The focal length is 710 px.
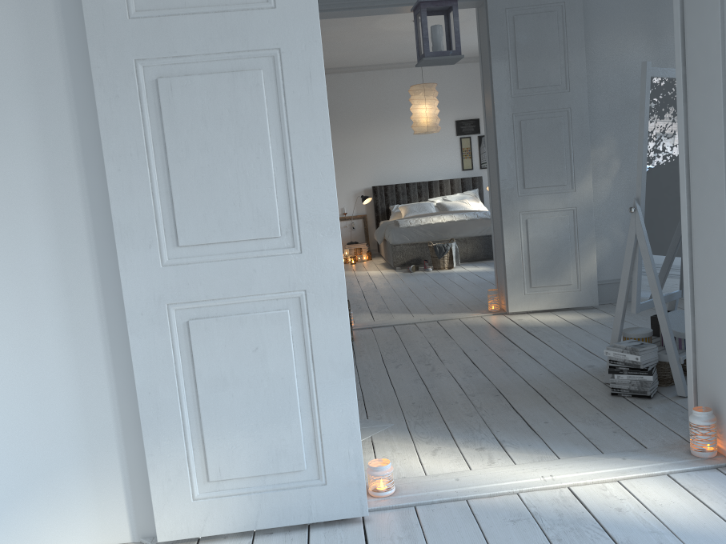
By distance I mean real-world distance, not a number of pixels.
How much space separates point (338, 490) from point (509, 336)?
263cm

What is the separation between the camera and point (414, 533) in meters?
2.17

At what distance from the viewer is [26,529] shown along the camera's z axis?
228cm

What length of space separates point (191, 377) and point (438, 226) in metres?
6.74

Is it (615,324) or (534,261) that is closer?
(615,324)

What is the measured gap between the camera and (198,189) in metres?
2.12

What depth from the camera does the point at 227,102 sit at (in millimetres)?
2094

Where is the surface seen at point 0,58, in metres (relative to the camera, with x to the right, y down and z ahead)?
(-1.06, -0.63, 2.11)

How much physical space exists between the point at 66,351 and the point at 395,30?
22.6 ft

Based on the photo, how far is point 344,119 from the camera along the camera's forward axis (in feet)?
35.0

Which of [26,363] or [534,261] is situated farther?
[534,261]

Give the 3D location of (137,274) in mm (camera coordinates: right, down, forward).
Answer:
(-673, 6, 2135)

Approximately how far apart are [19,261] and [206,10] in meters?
0.94

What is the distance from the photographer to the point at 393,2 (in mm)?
5059

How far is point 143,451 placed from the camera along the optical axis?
2.27 meters

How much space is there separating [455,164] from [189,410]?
9.09 meters

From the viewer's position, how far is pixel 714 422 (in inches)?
96.2

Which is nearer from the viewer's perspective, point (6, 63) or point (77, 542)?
point (6, 63)

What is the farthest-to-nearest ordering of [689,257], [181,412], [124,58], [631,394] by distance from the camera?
1. [631,394]
2. [689,257]
3. [181,412]
4. [124,58]

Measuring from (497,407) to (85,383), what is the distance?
1.82 m

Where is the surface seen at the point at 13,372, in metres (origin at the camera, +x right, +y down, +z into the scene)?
(-1.08, 0.31, 2.22)

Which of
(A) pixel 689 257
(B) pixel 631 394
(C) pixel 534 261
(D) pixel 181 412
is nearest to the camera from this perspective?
(D) pixel 181 412

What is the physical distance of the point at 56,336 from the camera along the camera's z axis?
222 cm
